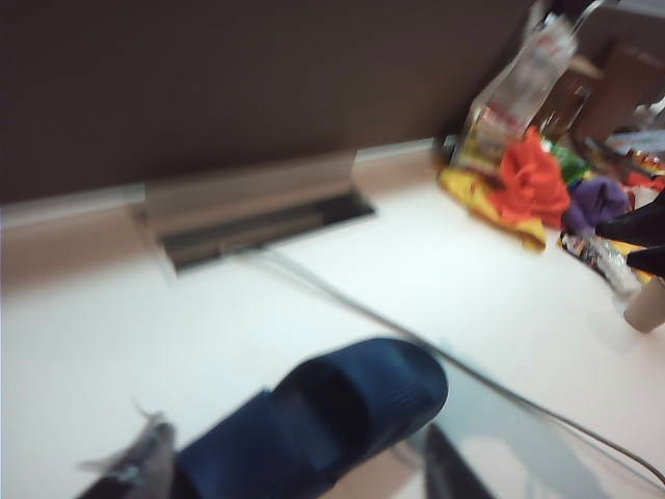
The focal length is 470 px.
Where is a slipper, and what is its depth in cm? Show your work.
Location: (281, 436)
Edge pixels: (284, 378), (346, 471)
Size in the image = √((346 - 284)² + (471 - 378)²) = 112 px
Actual size ≈ 10.2 cm
Distance = focal length × actual size / size in the image = 470 × 10.2 / 112 = 42.8 cm
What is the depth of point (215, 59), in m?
0.56
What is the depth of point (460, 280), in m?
0.77
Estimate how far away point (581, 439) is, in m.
0.62
